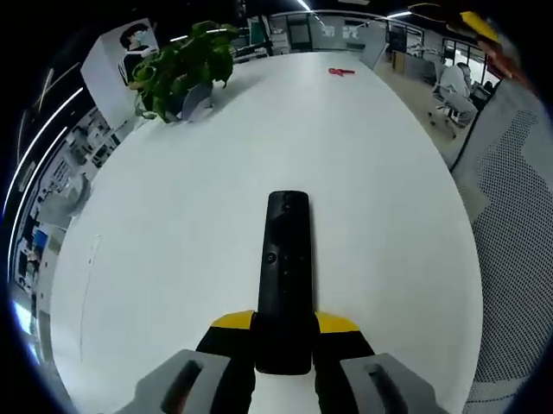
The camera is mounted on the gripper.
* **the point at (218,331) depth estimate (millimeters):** 75
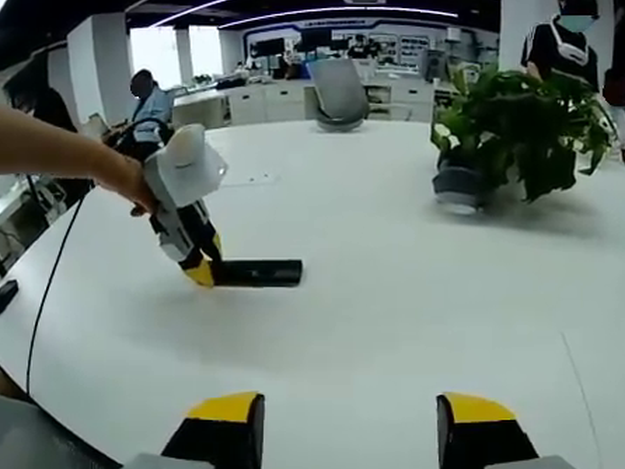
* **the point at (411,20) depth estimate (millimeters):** 4354
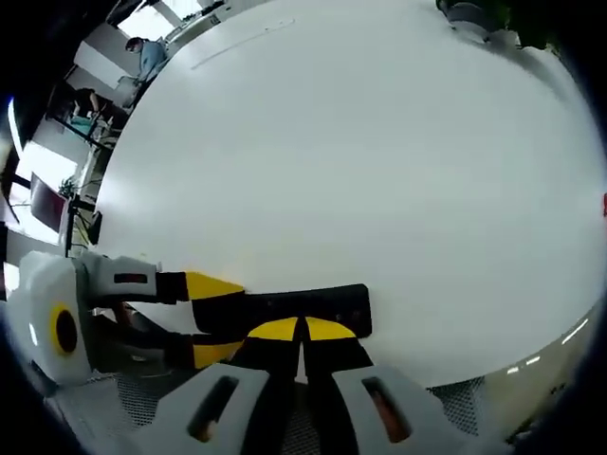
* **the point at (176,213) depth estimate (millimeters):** 211
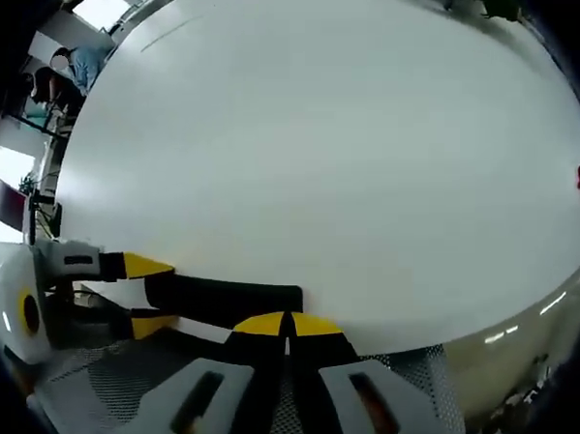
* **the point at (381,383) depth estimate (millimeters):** 44
